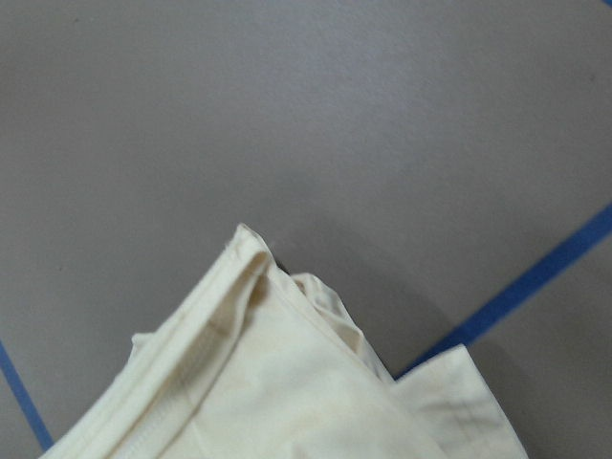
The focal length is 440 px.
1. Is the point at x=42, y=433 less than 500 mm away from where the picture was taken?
yep
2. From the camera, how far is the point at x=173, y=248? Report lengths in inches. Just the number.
10.4
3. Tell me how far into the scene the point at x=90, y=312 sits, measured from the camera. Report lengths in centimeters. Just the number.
27.7
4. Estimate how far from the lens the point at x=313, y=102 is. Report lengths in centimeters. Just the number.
24.8
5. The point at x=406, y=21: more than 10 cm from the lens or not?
yep
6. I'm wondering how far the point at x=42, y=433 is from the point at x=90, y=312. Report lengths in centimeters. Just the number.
8.5
